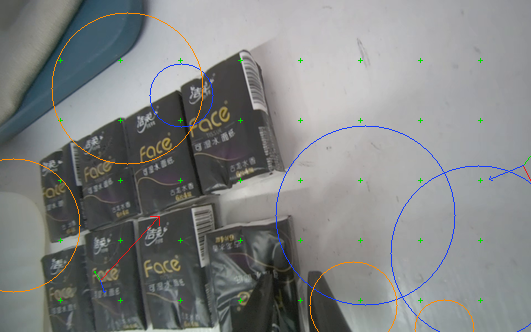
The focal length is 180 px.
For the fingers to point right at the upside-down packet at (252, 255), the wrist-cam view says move up.
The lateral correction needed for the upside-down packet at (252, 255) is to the left.
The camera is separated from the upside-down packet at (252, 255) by nine centimetres.
